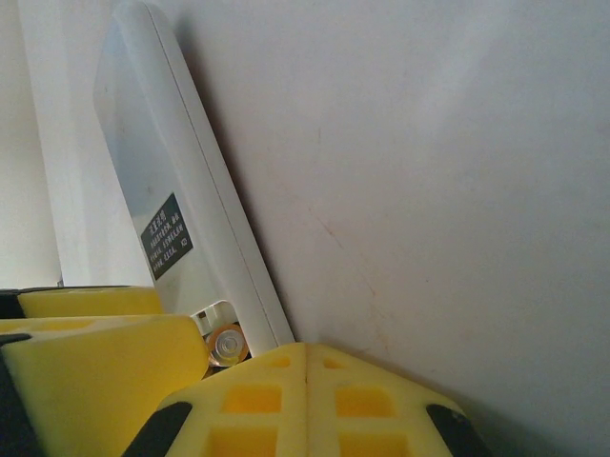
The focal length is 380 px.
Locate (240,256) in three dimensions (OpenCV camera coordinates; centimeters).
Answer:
(-1.7, 0.8, 10.1)

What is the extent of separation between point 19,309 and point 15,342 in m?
0.084

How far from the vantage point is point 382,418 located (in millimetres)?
59

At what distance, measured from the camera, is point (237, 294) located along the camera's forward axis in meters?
0.097

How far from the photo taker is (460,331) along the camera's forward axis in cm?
6.5

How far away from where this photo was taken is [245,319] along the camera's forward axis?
0.097m

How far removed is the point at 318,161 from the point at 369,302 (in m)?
0.033

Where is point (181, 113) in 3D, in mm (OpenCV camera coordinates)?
(-35, -33, 107)

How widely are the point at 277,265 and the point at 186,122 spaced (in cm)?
4.8

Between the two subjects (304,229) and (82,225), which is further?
(82,225)

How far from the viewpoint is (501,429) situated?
0.062 meters

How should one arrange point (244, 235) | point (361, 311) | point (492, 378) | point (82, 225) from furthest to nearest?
point (82, 225) → point (244, 235) → point (361, 311) → point (492, 378)

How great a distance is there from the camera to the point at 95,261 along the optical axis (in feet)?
1.087

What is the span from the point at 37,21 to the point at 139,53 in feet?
1.282

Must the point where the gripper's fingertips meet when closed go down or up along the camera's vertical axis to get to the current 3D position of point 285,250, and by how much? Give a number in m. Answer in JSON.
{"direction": "up", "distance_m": 0.028}

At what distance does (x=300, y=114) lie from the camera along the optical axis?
3.48 inches

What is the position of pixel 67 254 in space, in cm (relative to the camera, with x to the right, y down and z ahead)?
(-31.5, 3.5, 49.5)

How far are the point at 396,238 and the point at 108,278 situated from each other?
291 mm

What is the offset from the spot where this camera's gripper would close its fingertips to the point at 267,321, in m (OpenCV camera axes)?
(-0.011, -0.009, 0.005)

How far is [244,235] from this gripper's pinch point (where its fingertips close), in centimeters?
3.8

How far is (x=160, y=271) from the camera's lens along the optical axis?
12.7cm

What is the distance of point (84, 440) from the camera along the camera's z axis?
0.068 metres

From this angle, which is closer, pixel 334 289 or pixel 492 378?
pixel 492 378

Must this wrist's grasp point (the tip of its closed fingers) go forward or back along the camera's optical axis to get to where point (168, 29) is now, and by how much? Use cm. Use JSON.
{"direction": "forward", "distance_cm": 2.1}

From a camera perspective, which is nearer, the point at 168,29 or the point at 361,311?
the point at 361,311

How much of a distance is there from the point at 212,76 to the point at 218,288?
0.067 m

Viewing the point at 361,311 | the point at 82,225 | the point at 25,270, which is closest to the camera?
the point at 361,311
